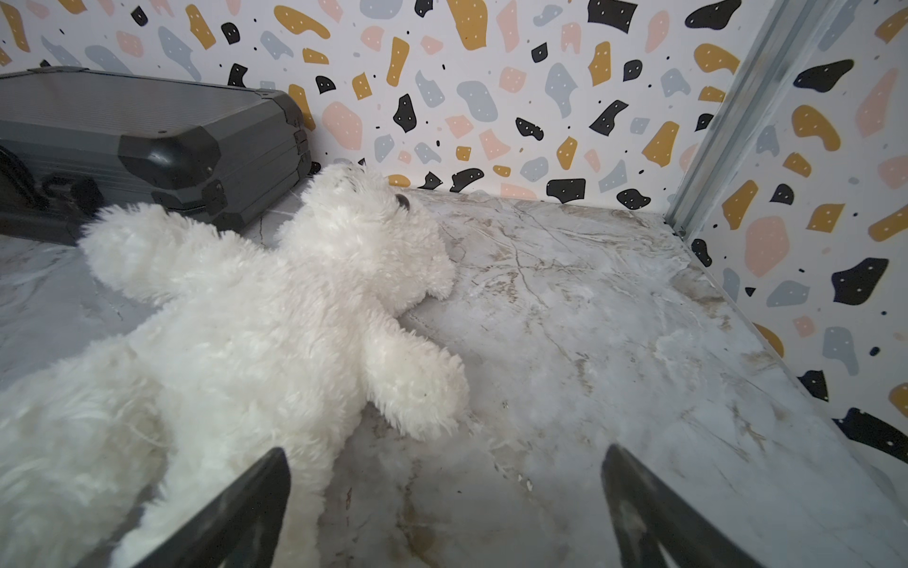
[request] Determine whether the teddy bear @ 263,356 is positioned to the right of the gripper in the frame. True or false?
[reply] false
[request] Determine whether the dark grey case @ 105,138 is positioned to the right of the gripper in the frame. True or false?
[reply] false
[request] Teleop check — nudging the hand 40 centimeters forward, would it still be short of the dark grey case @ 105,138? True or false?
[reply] false
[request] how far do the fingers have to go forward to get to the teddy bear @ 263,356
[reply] 54 millimeters
